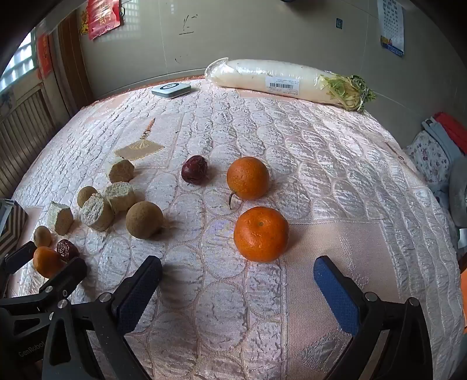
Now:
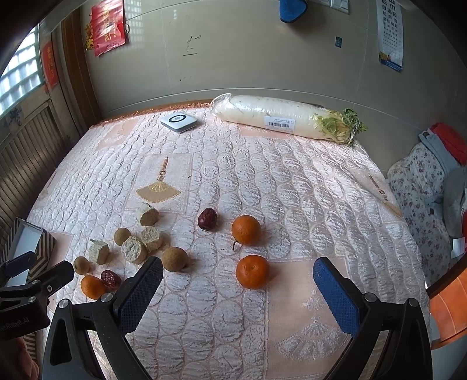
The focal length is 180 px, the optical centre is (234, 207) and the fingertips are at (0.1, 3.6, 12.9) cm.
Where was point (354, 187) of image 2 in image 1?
[373, 146]
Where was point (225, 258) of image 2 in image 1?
[218, 219]
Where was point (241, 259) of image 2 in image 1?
[242, 213]
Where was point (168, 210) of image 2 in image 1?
[147, 165]
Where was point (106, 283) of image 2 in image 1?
[60, 255]
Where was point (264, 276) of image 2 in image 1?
[280, 238]
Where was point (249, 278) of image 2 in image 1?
[257, 240]
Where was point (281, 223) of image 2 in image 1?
[295, 176]
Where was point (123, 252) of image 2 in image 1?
[82, 214]
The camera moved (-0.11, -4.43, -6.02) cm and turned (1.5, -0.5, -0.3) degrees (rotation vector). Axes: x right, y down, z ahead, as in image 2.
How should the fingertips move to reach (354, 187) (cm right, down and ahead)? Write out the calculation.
Same point in image 1: (373, 146)
Lens distortion: too large to triangulate
Depth ≈ 24.1 cm
Right of the camera ≈ 19.2 cm
Down from the camera ≈ -3.3 cm
From the fingertips = (right, down, depth) − fingertips = (19.2, -3.3, 24.1) − (0.1, 3.6, 12.9) = (19.1, -6.9, 11.2) cm
Between the fingers? no
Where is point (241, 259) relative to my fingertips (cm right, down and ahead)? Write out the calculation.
Same point in image 1: (242, 213)
Lens distortion: small
Corrected for the turn = (242, 213) rotated by (-1.5, 0.5, 0.3) degrees = (244, 218)
Disparity in y = 218 − 259 = -41 px
Pixels from centre = 218 − 207 = 11 px
Depth = (focal length × move down − pixels from centre × move ahead) ÷ disparity = (180 × (-4.43) − 11 × (-6.02)) ÷ (-41) = (-797.4 − (-66.22)) ÷ (-41) = -731.18 ÷ (-41) = 17.8 cm
Right of the camera ≈ 0.7 cm
Down from the camera ≈ 5.3 cm
From the fingertips = (right, down, depth) − fingertips = (0.7, 5.3, 17.8) − (0.1, 3.6, 12.9) = (0.6, 1.7, 4.9) cm
Between the fingers? no
